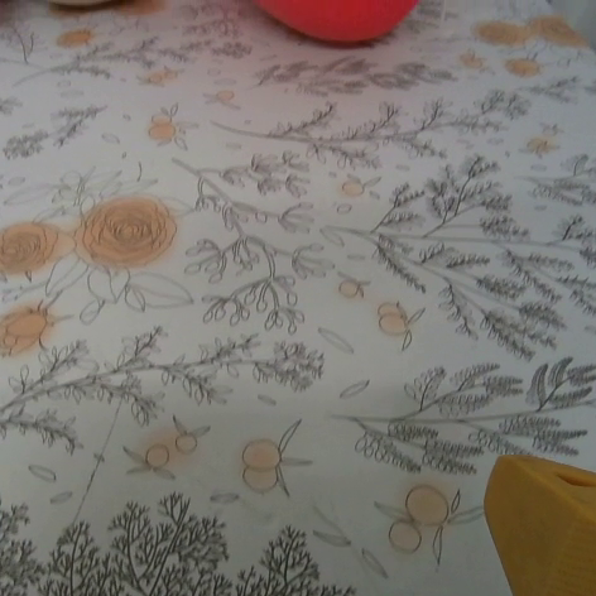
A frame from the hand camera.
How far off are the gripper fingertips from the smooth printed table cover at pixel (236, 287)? 0.097m
